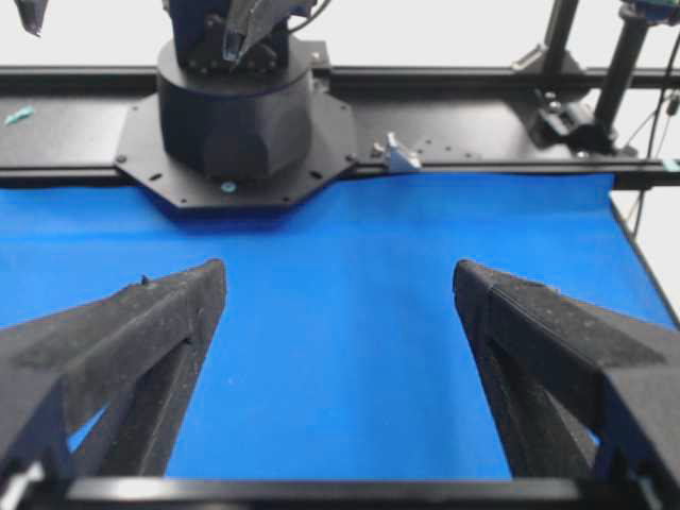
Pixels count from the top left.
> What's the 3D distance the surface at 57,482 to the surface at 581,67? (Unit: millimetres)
My estimate is 726 mm.
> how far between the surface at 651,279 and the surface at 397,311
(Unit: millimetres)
Roughly 198 mm.
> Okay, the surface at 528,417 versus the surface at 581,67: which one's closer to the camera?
Looks like the surface at 528,417.
